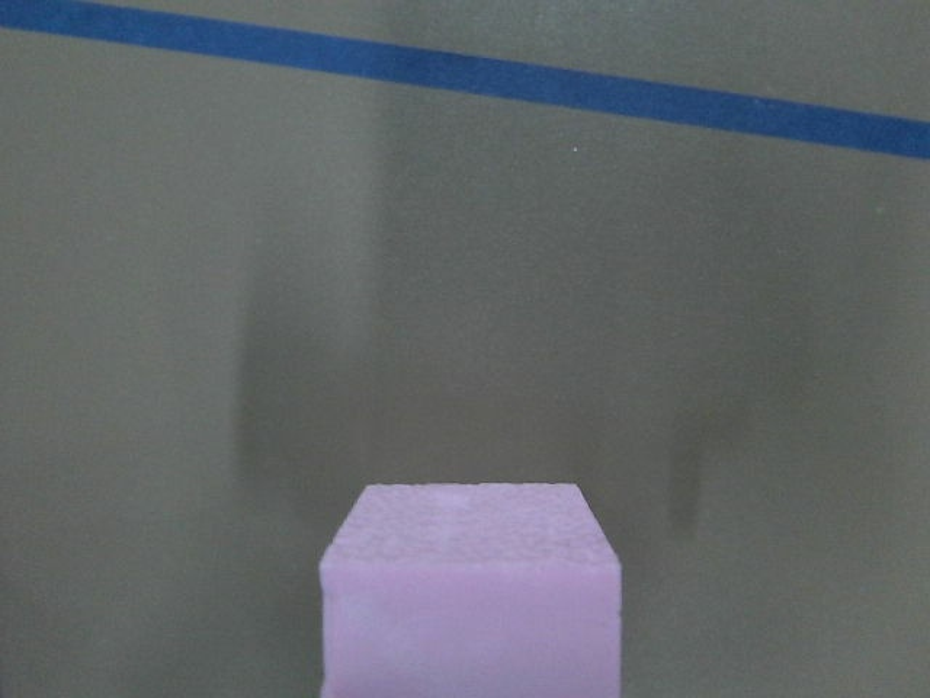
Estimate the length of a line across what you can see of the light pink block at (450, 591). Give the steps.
Real size ≈ 5.8 cm
Edge pixels: (324, 591), (619, 591)
Size in pixels = 619 − 324 = 295 px
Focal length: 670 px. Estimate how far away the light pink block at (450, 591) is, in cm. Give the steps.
Distance from the camera = focal length × real size / size in pixels = 670 × 5.8 / 295 = 13.2 cm
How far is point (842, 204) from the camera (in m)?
0.184
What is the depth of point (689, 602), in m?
0.194
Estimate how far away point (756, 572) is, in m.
0.193
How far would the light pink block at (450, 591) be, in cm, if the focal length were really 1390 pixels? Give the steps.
Distance from the camera = focal length × real size / size in pixels = 1390 × 5.8 / 295 = 27.3 cm
